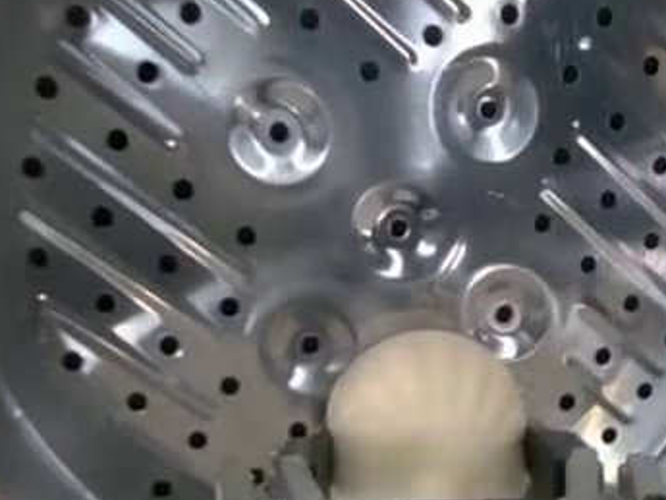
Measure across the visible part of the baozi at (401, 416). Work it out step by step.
Real size ≈ 6.8 cm
Edges: (327, 420), (524, 412)
Size in the image = √((524 - 327)² + (420 - 412)²) = 197 px
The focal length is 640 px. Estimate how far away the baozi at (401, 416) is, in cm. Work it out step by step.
Distance = focal length × real size / size in the image = 640 × 6.8 / 197 = 22.1 cm
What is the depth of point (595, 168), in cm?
23.6
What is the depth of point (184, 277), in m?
0.214
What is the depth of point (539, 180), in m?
0.233
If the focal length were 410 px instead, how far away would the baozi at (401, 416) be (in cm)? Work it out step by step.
Distance = focal length × real size / size in the image = 410 × 6.8 / 197 = 14.2 cm
